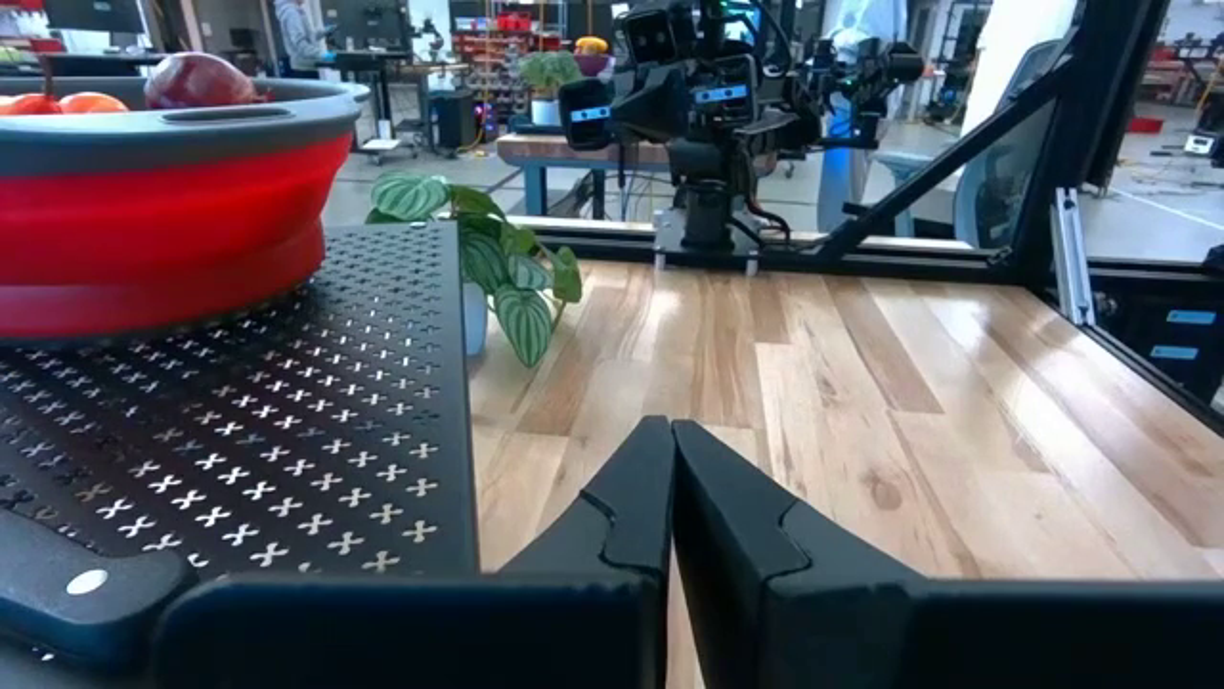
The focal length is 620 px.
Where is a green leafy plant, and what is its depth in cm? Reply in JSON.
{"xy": [521, 270], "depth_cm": 45.7}
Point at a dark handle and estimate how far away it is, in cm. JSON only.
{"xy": [83, 600], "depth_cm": 10.8}
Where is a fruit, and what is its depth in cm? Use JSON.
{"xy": [197, 79], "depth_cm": 28.6}
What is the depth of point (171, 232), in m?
0.20
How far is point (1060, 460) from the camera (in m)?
0.38
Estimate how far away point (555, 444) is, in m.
0.40
